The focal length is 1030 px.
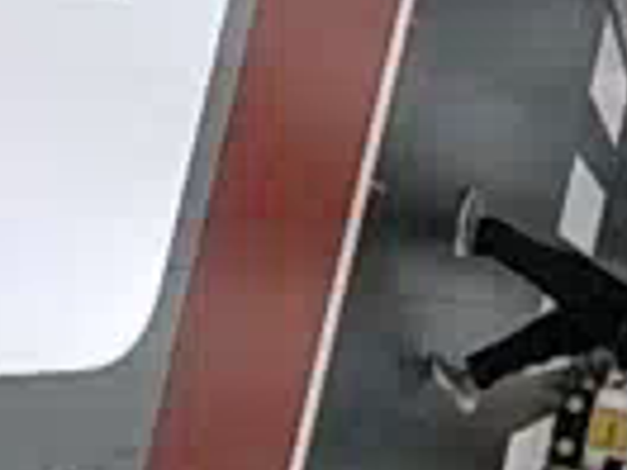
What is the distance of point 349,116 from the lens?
114.53 inches

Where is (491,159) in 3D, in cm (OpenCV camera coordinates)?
(78.0, -33.3, 445.9)

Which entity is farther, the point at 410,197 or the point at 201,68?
the point at 410,197

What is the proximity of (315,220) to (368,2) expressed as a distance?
2.022 ft

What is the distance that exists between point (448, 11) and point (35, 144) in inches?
127.47

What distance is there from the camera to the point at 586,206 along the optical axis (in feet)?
23.735

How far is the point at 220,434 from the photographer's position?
8.608 feet

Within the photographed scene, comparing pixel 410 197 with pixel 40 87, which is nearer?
pixel 40 87

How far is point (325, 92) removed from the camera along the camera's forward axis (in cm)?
274.4

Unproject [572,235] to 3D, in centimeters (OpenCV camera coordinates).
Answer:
(177.8, -0.3, 692.8)

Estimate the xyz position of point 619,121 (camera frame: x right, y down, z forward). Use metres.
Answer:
(2.405, -0.908, 7.864)

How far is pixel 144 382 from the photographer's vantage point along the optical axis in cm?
225.1

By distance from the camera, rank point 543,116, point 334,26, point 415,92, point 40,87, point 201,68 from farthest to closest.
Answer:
point 543,116 > point 415,92 > point 334,26 > point 201,68 > point 40,87

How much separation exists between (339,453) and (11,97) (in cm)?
315.5

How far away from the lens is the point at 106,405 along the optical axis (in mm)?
2154

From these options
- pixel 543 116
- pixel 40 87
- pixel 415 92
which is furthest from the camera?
pixel 543 116

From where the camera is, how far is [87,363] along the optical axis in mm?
484

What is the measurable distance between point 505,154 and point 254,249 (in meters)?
2.395

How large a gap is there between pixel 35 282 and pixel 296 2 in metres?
2.112

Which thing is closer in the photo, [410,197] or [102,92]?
[102,92]

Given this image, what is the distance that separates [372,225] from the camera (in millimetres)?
3294

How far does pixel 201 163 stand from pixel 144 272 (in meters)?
1.746

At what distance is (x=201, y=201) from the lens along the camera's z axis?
2.286 m
